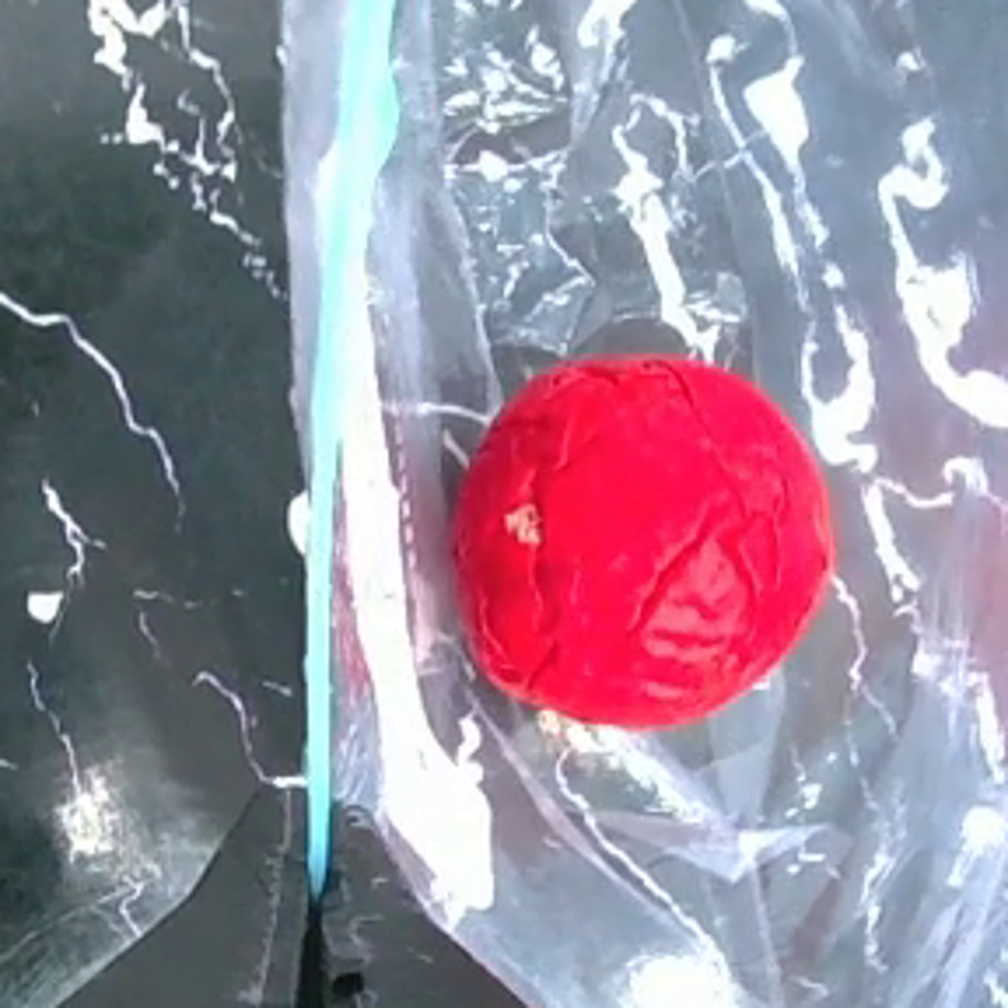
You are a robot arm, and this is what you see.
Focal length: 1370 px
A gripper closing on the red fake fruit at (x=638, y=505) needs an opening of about 0.065 metres.
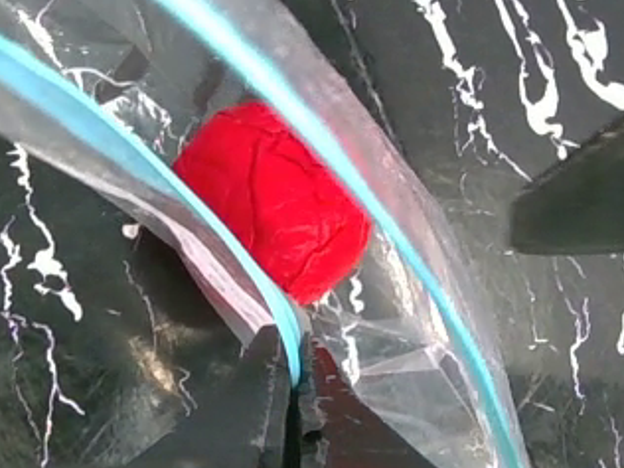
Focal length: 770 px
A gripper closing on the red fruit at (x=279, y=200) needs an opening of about 0.033 metres.
